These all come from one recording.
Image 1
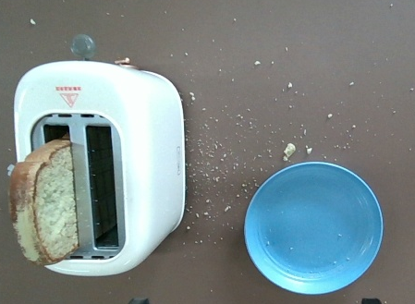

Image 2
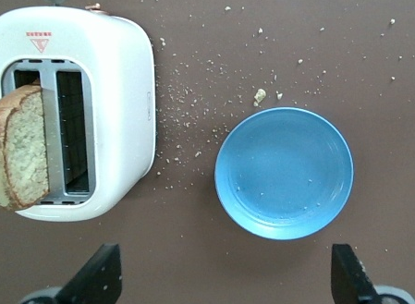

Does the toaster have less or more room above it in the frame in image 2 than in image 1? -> Less
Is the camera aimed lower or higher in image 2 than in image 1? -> Lower
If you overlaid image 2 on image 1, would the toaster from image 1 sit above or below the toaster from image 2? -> Below
